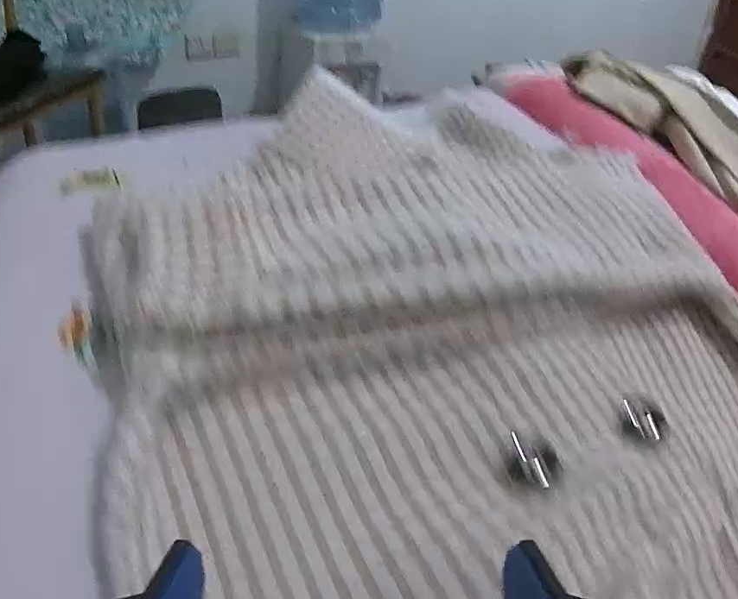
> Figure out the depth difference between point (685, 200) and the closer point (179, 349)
about 0.223 metres
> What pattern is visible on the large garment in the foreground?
The garment has light and darker beige stripes running along it.
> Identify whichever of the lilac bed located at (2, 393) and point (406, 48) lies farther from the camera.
point (406, 48)
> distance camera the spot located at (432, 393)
about 0.255 metres
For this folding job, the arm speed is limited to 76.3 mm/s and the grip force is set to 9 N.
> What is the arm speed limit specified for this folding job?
76.3 mm/s
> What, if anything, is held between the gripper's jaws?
Nothing appears to be held.
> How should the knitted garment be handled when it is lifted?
Gently, without snagging or stretching the fabric.
